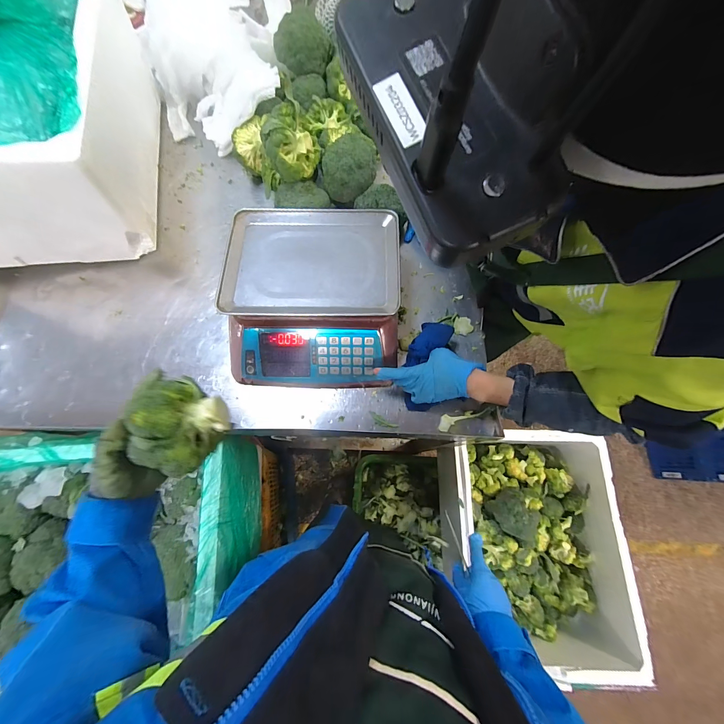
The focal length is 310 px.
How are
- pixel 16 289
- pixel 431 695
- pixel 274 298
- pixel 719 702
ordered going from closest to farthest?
pixel 431 695 → pixel 274 298 → pixel 16 289 → pixel 719 702

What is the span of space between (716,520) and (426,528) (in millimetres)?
1137

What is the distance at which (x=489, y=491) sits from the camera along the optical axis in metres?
0.914

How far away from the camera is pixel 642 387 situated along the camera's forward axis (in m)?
0.329

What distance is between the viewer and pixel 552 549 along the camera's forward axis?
0.859 m

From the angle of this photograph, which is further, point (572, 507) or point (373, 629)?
point (572, 507)

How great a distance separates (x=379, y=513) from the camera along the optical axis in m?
1.136

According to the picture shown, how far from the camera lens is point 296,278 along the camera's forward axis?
0.574 m

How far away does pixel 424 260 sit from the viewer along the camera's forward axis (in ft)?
2.312

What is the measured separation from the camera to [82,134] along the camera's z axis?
0.491 meters

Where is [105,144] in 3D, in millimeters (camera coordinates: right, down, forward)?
(-455, -385, 546)

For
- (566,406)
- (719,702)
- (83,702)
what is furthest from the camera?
(719,702)

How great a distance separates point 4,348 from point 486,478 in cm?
120.2

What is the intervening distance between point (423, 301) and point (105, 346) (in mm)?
673

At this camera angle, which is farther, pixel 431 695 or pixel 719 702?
pixel 719 702

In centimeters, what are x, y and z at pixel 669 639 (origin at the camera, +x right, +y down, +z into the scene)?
(111.5, 100.4, 111.5)

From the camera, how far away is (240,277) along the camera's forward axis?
1.867 ft

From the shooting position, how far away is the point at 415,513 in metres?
1.128

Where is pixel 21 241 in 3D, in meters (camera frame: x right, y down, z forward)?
(-0.667, -0.236, 0.604)

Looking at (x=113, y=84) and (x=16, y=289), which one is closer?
(x=113, y=84)

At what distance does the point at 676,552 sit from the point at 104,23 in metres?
2.308

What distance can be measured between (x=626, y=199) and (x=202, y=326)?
687 mm

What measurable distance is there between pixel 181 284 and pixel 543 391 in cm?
74.4
